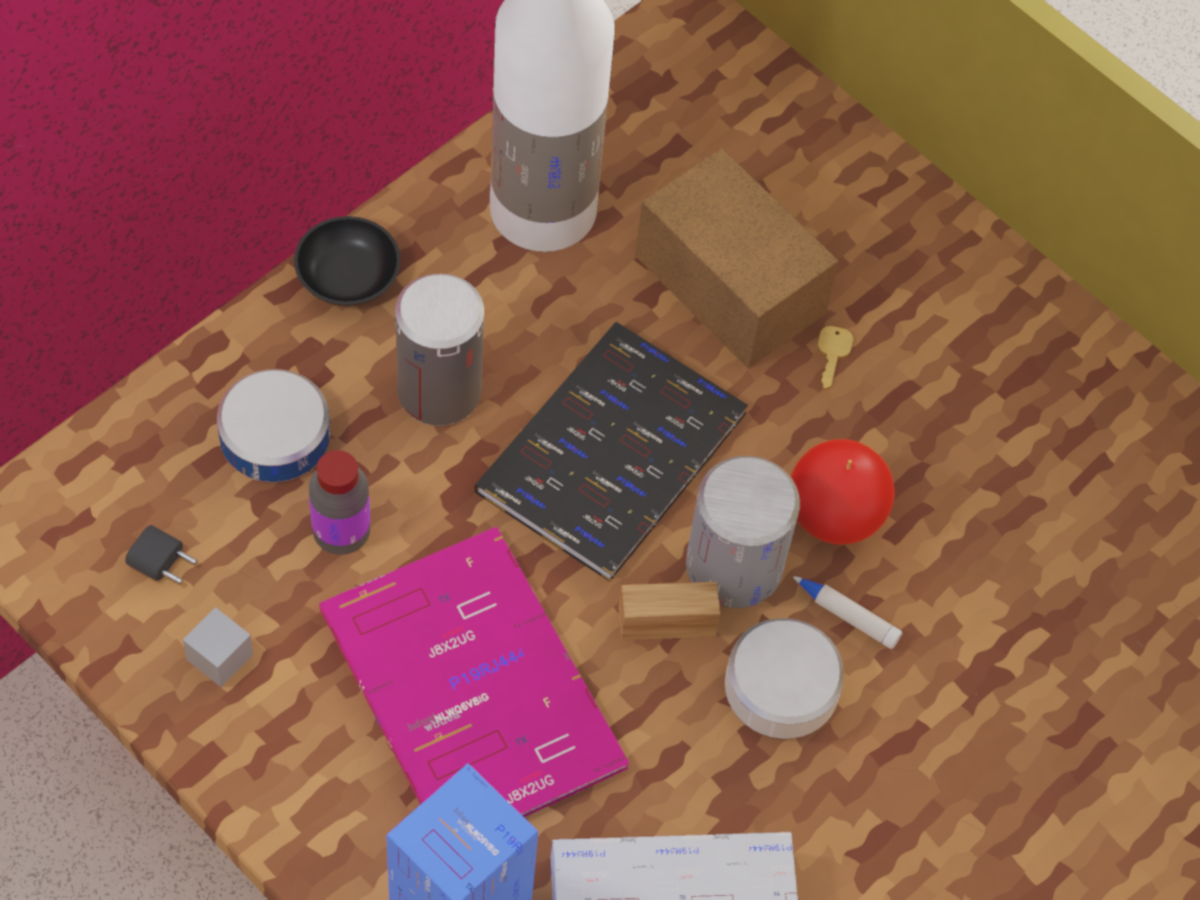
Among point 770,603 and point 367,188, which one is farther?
point 367,188

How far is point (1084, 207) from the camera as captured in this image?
203.3cm

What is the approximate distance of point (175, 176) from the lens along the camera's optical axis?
7.539 feet

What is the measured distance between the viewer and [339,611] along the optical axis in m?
1.905

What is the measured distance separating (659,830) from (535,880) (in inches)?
3.82

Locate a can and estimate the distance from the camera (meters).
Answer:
(273, 425), 1.952 meters

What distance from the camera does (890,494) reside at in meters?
1.931

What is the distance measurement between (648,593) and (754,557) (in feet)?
0.288

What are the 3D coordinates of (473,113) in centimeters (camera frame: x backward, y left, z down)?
(-263.7, 13.0, -34.5)

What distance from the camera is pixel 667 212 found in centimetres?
201.9

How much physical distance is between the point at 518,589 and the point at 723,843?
25.6 centimetres

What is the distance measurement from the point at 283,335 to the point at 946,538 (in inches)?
21.41

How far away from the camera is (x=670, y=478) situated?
6.477 feet

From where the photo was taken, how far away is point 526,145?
6.461 feet

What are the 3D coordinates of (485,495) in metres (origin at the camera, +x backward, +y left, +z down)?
(-1.970, 0.088, 0.035)

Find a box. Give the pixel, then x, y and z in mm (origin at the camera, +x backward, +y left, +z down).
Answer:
[735, 257], at (-2001, -106, -150)

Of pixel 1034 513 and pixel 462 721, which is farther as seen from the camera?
pixel 1034 513

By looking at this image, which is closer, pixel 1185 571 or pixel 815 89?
pixel 1185 571

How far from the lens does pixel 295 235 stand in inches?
99.80
